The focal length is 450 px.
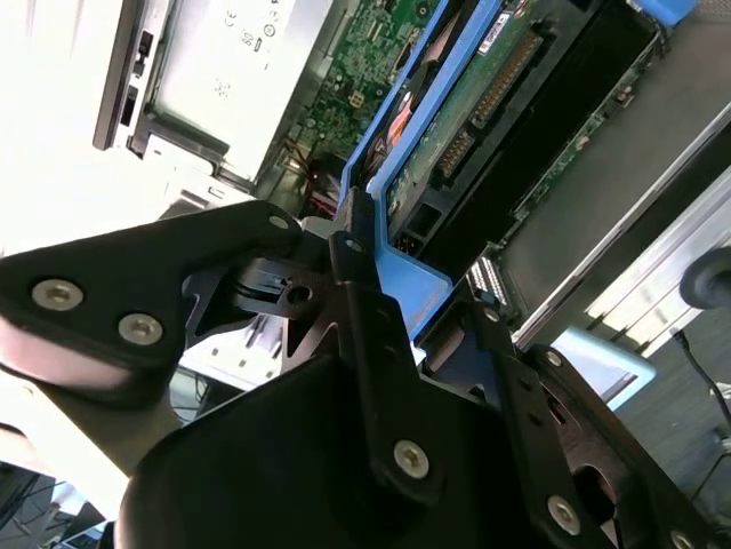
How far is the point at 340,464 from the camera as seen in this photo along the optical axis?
0.223 feet

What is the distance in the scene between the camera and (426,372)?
13.0 centimetres

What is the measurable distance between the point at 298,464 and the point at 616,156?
1.310 ft

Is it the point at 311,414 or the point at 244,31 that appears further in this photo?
the point at 244,31

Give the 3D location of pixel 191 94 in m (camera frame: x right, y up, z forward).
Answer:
(-0.109, 0.111, 0.283)

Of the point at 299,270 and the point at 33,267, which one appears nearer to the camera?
the point at 33,267

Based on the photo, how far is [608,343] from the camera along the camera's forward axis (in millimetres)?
540

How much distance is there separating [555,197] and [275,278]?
391mm

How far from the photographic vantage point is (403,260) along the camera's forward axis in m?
0.129

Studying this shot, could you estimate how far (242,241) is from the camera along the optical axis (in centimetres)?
9.9

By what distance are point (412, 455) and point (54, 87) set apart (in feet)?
1.718

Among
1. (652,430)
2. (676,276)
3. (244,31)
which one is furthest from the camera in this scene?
(652,430)

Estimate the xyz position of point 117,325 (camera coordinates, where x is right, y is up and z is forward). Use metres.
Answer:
(-0.037, -0.008, 0.068)

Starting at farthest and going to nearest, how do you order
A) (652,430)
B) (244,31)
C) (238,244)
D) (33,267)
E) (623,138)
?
(652,430) → (623,138) → (244,31) → (238,244) → (33,267)

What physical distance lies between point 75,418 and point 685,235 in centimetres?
58.4

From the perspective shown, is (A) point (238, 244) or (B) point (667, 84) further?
(B) point (667, 84)

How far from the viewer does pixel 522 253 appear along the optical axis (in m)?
0.438

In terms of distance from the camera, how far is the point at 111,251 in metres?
0.079

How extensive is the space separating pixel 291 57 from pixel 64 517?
8.704 ft

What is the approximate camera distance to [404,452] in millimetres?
68

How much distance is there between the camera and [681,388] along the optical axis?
5.658ft

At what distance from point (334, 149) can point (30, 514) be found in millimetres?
2590

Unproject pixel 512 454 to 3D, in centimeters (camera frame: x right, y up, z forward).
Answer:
(2.6, -3.2, 7.9)
